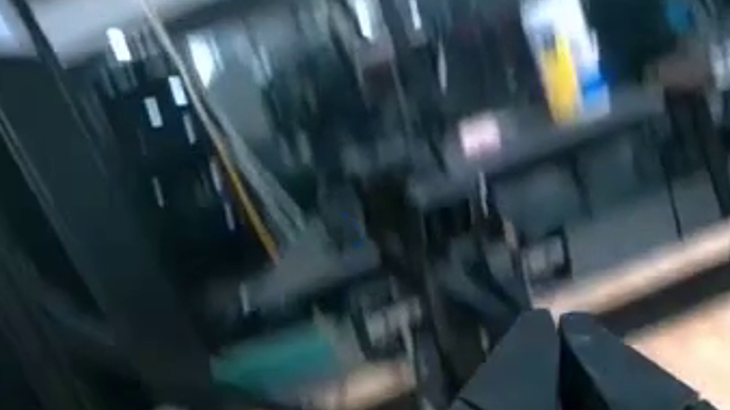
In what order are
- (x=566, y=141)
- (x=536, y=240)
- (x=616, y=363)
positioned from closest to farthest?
(x=616, y=363)
(x=536, y=240)
(x=566, y=141)

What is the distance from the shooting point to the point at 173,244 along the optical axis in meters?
3.935

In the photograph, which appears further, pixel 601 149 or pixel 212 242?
pixel 212 242

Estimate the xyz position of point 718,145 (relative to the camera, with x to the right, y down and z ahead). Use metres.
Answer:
(1.484, -0.254, 2.717)

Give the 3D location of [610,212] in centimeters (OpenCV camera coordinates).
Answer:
(133.4, 4.0, 361.6)

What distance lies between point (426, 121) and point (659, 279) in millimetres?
3016

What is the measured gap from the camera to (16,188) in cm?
263.6

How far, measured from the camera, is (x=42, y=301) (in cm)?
70.0

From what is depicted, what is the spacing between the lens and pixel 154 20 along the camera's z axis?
152.09 inches

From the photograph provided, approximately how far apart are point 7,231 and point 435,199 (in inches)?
16.14

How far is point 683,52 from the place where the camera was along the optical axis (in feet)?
9.892

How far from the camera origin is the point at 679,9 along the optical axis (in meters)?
3.430

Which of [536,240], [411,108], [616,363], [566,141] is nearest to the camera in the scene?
[616,363]

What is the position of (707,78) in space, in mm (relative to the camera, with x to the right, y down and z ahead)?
(1285, -480, 2435)

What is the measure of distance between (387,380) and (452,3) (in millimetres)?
3218

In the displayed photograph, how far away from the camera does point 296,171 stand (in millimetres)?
3920

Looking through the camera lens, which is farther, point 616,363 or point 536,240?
point 536,240

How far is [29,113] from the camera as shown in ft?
9.363

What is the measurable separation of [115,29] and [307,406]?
3.495 meters

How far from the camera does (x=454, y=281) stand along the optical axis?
0.506 metres

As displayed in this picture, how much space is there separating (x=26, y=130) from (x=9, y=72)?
0.749ft

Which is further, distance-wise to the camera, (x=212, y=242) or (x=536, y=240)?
(x=212, y=242)

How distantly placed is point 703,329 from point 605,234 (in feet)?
10.207
